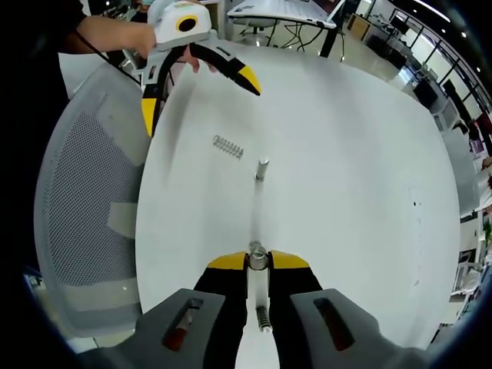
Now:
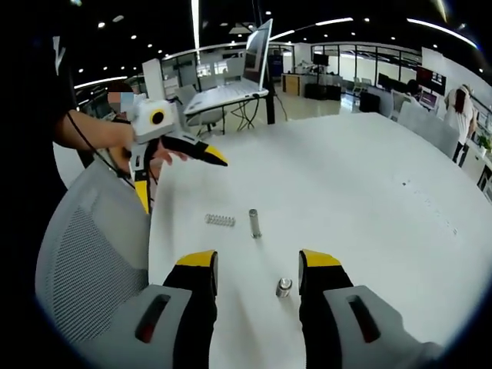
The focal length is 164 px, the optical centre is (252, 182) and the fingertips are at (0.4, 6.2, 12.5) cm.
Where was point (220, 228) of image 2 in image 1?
[225, 155]
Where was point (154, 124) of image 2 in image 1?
[182, 31]
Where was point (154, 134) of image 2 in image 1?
[181, 42]
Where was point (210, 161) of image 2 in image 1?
[241, 83]
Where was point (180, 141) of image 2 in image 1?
[212, 52]
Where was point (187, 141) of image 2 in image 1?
[220, 54]
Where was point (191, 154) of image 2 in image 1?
[222, 70]
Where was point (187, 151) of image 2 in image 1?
[217, 65]
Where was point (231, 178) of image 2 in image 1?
[259, 105]
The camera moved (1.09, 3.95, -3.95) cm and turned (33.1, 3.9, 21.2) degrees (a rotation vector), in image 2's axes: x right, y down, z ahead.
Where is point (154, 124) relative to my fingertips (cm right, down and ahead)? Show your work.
Same point in image 1: (182, 31)
Lens distortion: too large to triangulate
Depth by eye: about 20.1 cm
Right of the camera: about -14.6 cm
Down from the camera: about -8.7 cm
From the fingertips = (right, down, depth) - fingertips = (-14.6, -8.7, 20.1) - (0.4, 6.2, 12.5) = (-15.0, -14.9, 7.6) cm
Between the fingers? no
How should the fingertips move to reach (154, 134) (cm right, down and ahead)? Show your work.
Same point in image 1: (181, 42)
Lens distortion: too large to triangulate
Depth by eye: about 21.3 cm
Right of the camera: about -15.2 cm
Down from the camera: about -7.4 cm
From the fingertips = (right, down, depth) - fingertips = (-15.2, -7.4, 21.3) - (0.4, 6.2, 12.5) = (-15.6, -13.6, 8.8) cm
Between the fingers? no
